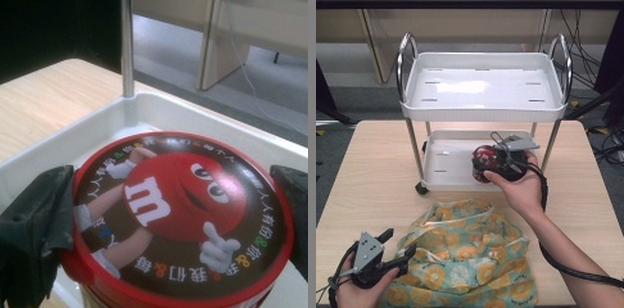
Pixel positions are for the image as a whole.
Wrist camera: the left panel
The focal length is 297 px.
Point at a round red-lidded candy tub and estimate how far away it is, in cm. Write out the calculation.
Pixel: (182, 218)
Opposite edges: (75, 228), (292, 228)
Size in pixels = 292 - 75 = 217 px
Physical size ≈ 5.8 cm
Distance = focal length · physical size / size in pixels = 297 · 5.8 / 217 = 7.9 cm
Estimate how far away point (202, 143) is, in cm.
9.8
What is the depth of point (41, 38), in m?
1.069
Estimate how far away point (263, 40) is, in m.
1.601
